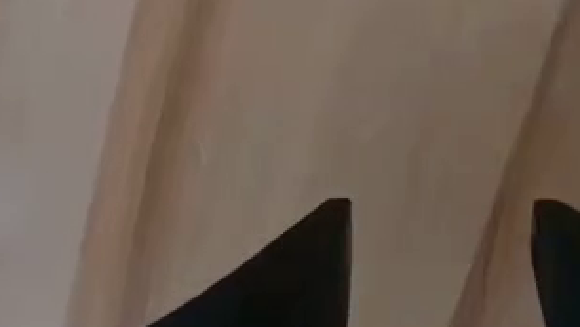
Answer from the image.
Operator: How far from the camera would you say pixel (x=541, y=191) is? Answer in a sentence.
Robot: Pixel (x=541, y=191) has a depth from the camera of 12.1 cm.
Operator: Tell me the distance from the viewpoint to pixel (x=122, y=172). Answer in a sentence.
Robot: In camera coordinates, pixel (x=122, y=172) has a depth of 16.0 cm.
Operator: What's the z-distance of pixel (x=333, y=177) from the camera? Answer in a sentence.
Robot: The depth of pixel (x=333, y=177) is 13.8 cm.
